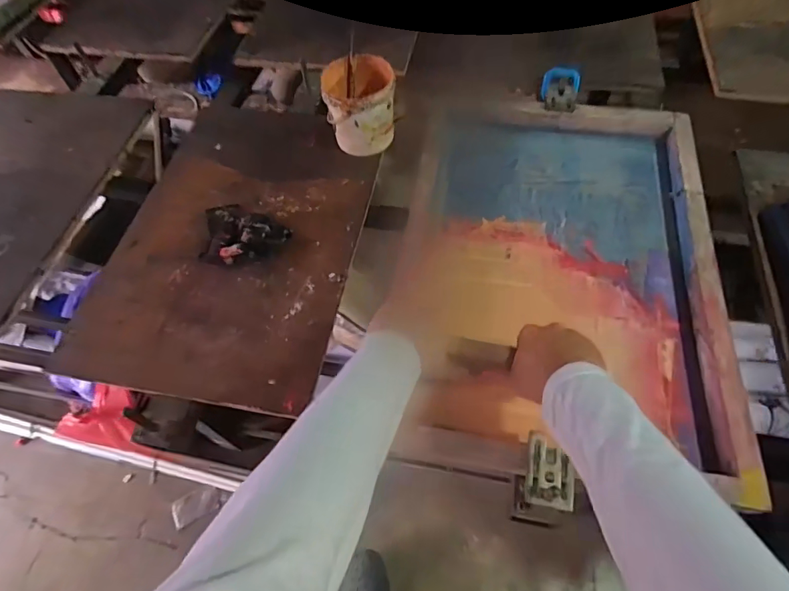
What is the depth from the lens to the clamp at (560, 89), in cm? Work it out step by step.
Edges: (560, 66), (560, 111)
Real size across the line of sight ≈ 8.6 cm
Apparent size = 111 - 66 = 45 px
Focal length ≈ 470 px
Distance = focal length × real size / apparent size = 470 × 8.6 / 45 = 89.8 cm
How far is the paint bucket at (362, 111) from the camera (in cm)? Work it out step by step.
Edges: (357, 54), (357, 156)
Real size across the line of sight ≈ 18.5 cm
Apparent size = 156 - 54 = 102 px
Distance = focal length × real size / apparent size = 470 × 18.5 / 102 = 85.2 cm
